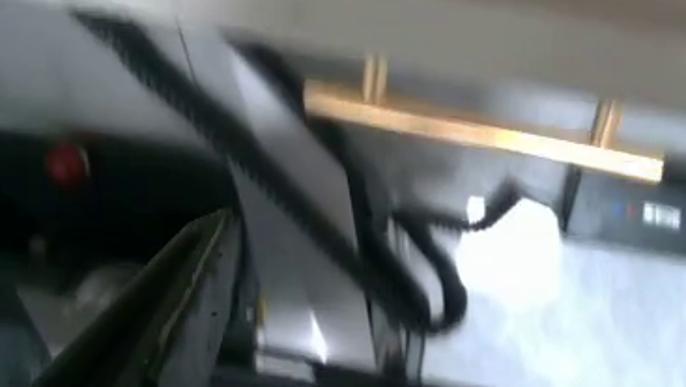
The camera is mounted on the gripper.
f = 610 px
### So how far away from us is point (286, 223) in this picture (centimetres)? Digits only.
49

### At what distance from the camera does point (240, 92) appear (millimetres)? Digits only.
468

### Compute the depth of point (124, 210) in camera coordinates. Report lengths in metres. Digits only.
0.53

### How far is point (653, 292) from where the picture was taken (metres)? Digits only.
0.72

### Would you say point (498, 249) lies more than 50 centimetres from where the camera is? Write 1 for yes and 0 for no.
1

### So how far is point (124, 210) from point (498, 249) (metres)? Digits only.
0.42

